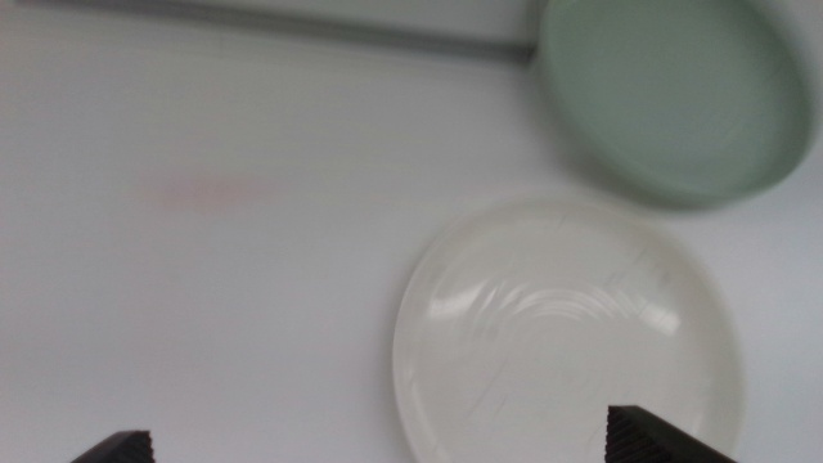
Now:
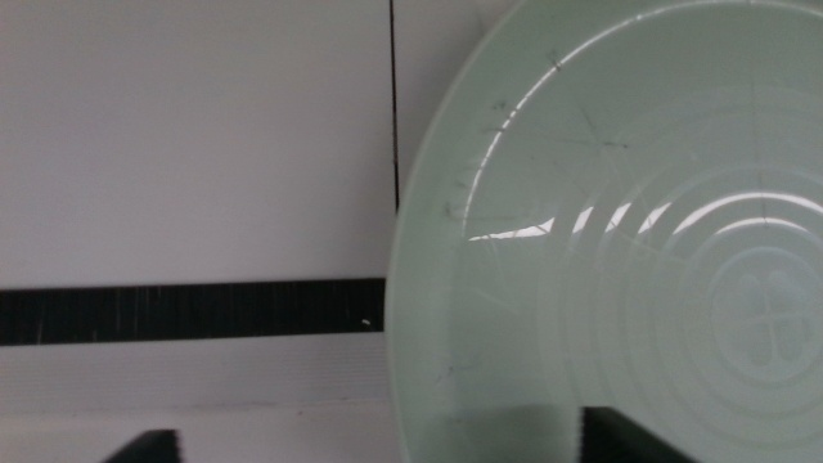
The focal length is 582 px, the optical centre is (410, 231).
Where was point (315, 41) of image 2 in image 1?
out of view
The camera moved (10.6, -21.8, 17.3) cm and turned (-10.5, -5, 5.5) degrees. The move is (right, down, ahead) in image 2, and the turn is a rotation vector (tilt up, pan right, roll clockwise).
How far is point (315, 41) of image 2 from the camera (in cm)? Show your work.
Same point in image 1: out of view, so can't triangulate
Estimated depth: about 15.8 cm
